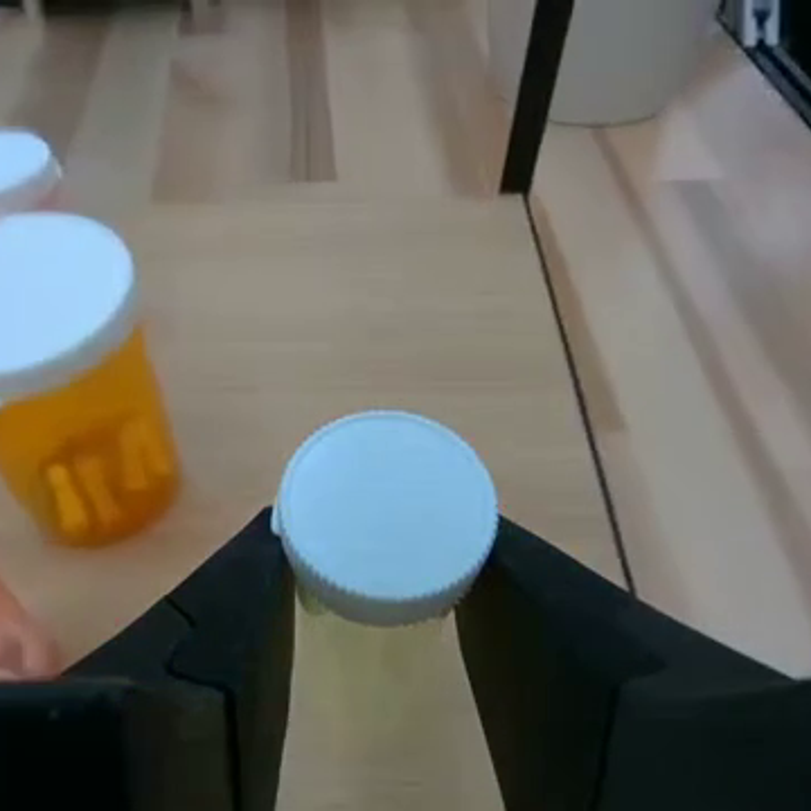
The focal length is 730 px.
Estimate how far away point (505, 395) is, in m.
0.196
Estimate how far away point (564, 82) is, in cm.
34.2
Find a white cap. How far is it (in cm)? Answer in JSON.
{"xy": [388, 514], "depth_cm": 8.7}
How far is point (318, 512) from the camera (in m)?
0.088
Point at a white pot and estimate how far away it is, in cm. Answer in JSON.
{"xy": [638, 41], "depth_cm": 32.5}
